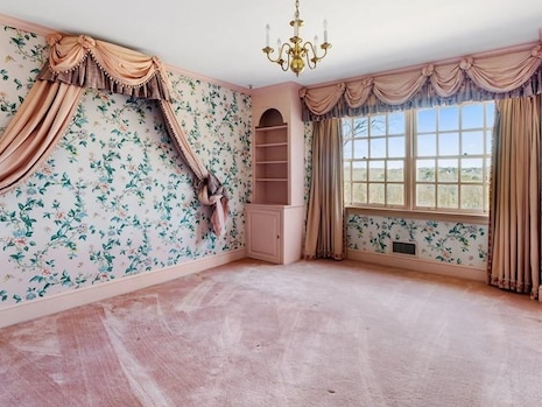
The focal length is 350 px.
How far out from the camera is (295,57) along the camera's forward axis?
2.31 meters

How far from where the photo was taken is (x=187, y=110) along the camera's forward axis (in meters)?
4.21

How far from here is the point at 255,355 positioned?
2.35 meters

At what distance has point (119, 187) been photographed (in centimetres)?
363

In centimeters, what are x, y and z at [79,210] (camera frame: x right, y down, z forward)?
(-175, 6, 335)

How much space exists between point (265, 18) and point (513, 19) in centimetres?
200

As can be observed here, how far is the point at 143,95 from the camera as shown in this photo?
3571 mm

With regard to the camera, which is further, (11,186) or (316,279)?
(316,279)

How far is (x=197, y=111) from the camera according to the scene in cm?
433

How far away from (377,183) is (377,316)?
2101mm

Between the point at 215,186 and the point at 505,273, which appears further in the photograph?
the point at 215,186

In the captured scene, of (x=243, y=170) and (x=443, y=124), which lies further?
(x=243, y=170)

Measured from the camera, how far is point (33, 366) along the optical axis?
233cm

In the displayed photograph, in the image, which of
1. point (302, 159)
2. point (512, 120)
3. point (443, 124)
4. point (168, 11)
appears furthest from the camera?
point (302, 159)

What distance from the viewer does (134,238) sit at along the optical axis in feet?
12.4

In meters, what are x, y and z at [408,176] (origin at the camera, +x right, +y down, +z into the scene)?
(1.72, -0.34, 4.20)

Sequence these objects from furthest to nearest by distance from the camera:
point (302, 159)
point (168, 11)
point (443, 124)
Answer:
point (302, 159) > point (443, 124) > point (168, 11)

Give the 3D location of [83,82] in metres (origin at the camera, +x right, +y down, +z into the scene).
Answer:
(-1.60, -1.05, 3.09)

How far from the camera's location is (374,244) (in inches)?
178

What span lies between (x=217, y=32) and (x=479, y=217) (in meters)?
3.26

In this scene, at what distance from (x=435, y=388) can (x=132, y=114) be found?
11.7 feet

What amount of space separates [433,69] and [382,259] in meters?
2.35

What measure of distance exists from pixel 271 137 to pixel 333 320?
10.2 feet
